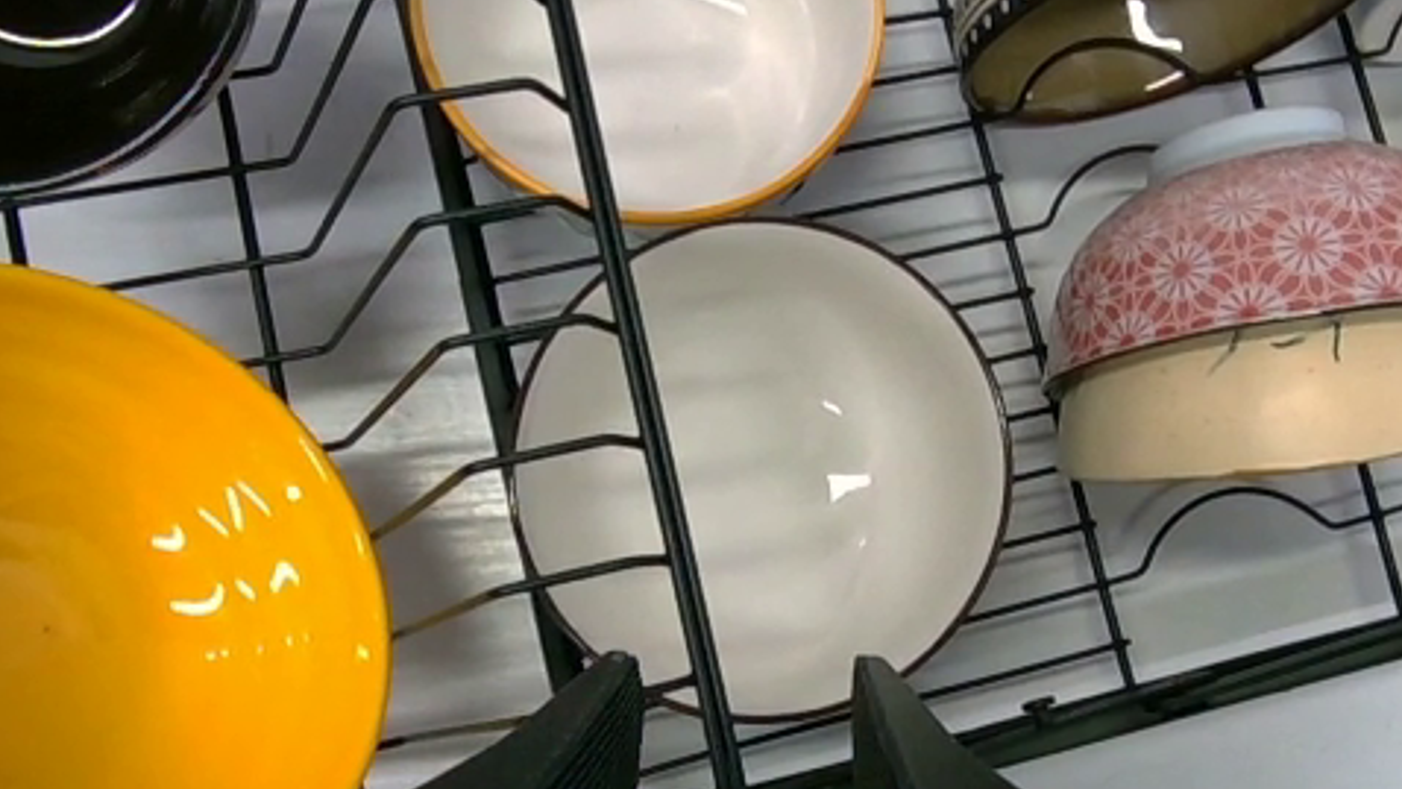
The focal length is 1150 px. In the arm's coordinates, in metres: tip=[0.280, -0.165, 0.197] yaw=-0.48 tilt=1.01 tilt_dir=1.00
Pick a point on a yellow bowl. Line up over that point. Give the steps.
Yellow bowl: at (124, 614)
Going straight down, the gripper lands at: (706, 680)
Error right in the picture ~ -0.114 m
Error up in the picture ~ 0.011 m
Picture right, in the arm's axes = (cos(yaw), sin(yaw)) = (cos(-0.48), sin(-0.48)) = (0.887, -0.462)
Picture up, in the arm's axes = (-sin(yaw), cos(yaw)) = (0.462, 0.887)
Move = error right * picture right + error up * picture up = -0.114 * (0.887, -0.462) + 0.011 * (0.462, 0.887) = (-0.096, 0.062) m
Goal = tip + move = (0.280, -0.165) + (-0.096, 0.062) = (0.184, -0.103) m
Distance to move = sqrt((-0.096)**2 + 0.062**2) = 0.114 m
Already lined up (within 0.02 m)? 0.114 >= 0.02, so no
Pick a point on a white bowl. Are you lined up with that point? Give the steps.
White bowl: at (828, 394)
Going straight down, the gripper lands at: (706, 680)
Error right in the picture ~ 0.037 m
Error up in the picture ~ 0.074 m
Picture right, in the arm's axes = (cos(yaw), sin(yaw)) = (cos(-0.48), sin(-0.48)) = (0.887, -0.462)
Picture up, in the arm's axes = (-sin(yaw), cos(yaw)) = (0.462, 0.887)
Move = error right * picture right + error up * picture up = 0.037 * (0.887, -0.462) + 0.074 * (0.462, 0.887) = (0.067, 0.049) m
Goal = tip + move = (0.280, -0.165) + (0.067, 0.049) = (0.347, -0.116) m
Distance to move = sqrt(0.067**2 + 0.049**2) = 0.083 m
Lined up (within 0.02 m)? 0.083 >= 0.02, so no
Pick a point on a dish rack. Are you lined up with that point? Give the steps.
Dish rack: at (318, 227)
Going straight down, the gripper lands at: (706, 680)
Error right in the picture ~ -0.107 m
Error up in the picture ~ 0.130 m
Picture right, in the arm's axes = (cos(yaw), sin(yaw)) = (cos(-0.48), sin(-0.48)) = (0.887, -0.462)
Picture up, in the arm's axes = (-sin(yaw), cos(yaw)) = (0.462, 0.887)
Move = error right * picture right + error up * picture up = -0.107 * (0.887, -0.462) + 0.130 * (0.462, 0.887) = (-0.035, 0.165) m
Goal = tip + move = (0.280, -0.165) + (-0.035, 0.165) = (0.245, 0.000) m
Distance to move = sqrt((-0.035)**2 + 0.165**2) = 0.169 m
Lined up (within 0.02 m)? 0.169 >= 0.02, so no
